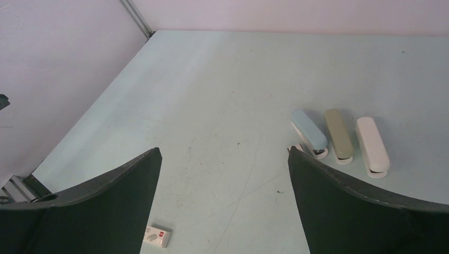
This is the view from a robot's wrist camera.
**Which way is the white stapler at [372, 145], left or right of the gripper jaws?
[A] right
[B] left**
A

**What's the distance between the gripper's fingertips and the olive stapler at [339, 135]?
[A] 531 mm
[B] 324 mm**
B

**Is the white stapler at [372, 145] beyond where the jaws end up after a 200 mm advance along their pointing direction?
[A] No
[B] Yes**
A

